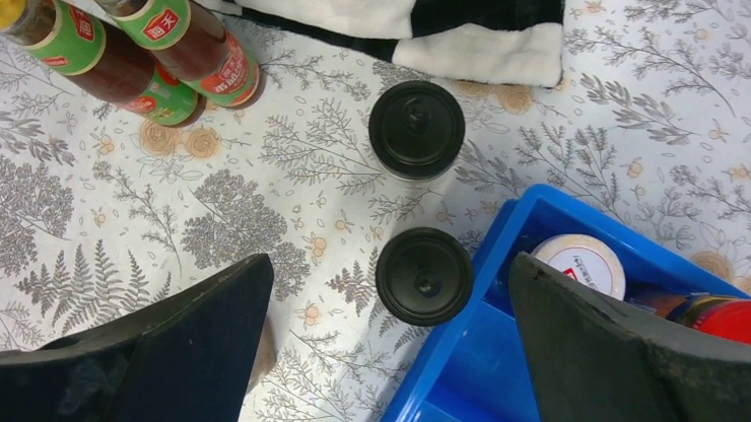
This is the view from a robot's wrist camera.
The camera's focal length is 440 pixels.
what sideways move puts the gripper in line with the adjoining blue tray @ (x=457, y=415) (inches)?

1.9 inches to the right

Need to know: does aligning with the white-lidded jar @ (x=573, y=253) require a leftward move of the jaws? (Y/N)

N

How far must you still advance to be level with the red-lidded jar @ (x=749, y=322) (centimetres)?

1.8 centimetres

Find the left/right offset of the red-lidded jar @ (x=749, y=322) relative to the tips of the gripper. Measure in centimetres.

19.0 centimetres to the right

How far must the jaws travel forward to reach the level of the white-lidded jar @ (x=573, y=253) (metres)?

0.071 metres

